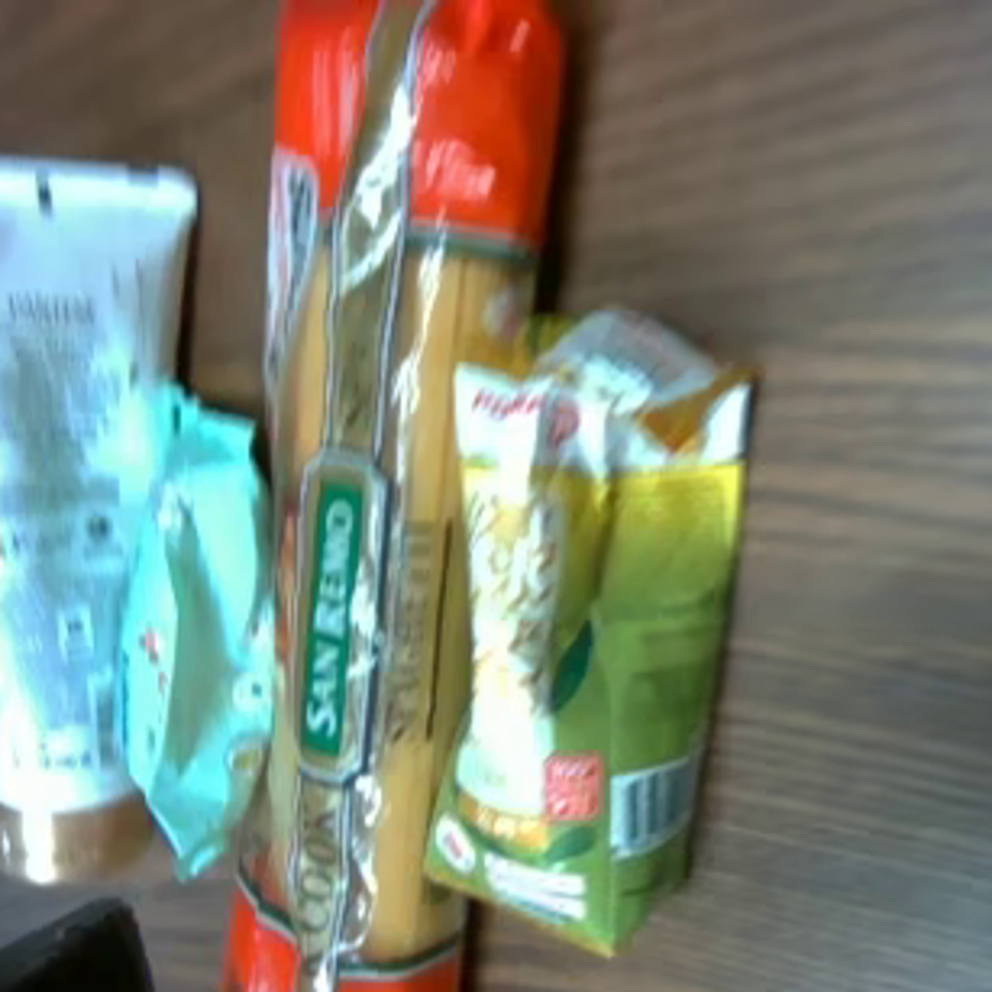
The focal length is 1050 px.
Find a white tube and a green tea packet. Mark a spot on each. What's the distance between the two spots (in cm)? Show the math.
White tube: at (50, 240), depth ≈ 28.4 cm
Green tea packet: at (198, 599), depth ≈ 27.2 cm
Gap in the image plane ≈ 10.8 cm
Depth gap = 28.4 − 27.2 = 1.2 cm
Total distance = √(gap in the image plane² + depth gap²) = √(10.8² + 1.2²) = 10.9 cm
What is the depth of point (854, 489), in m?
0.231
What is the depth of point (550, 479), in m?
0.209
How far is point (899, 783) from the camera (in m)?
0.235
